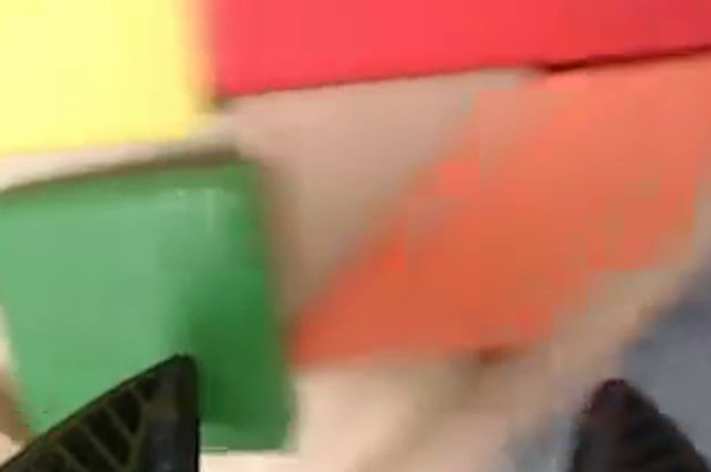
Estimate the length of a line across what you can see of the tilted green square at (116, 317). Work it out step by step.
Real span: about 3.6 cm
Edges: (6, 333), (278, 294)
Span in pixels = sqrt((278 - 6)^2 + (333 - 294)^2) = 275 px
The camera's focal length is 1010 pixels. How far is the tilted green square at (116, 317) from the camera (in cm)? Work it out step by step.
Distance = focal length * real span / span in pixels = 1010 * 3.6 / 275 = 13.2 cm
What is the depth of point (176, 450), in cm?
11.2
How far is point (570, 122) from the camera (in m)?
0.121
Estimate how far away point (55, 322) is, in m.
0.130
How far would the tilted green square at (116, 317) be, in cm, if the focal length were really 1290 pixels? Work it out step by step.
Distance = focal length * real span / span in pixels = 1290 * 3.6 / 275 = 16.9 cm
